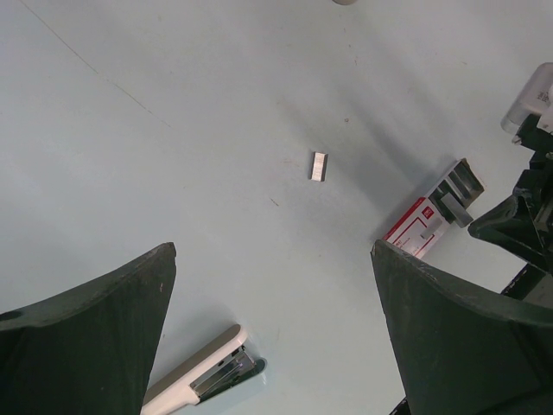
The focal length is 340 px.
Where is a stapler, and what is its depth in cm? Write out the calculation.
Location: (223, 365)
Endpoints: (186, 361), (209, 398)
Apparent span = √((209 − 186)² + (398 − 361)²) = 44 px
Actual span ≈ 3.6 cm
Distance from the camera = focal length × actual span / apparent span = 340 × 3.6 / 44 = 27.8 cm
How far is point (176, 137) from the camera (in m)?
0.30
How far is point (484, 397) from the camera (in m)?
0.08
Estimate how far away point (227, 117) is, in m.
0.30
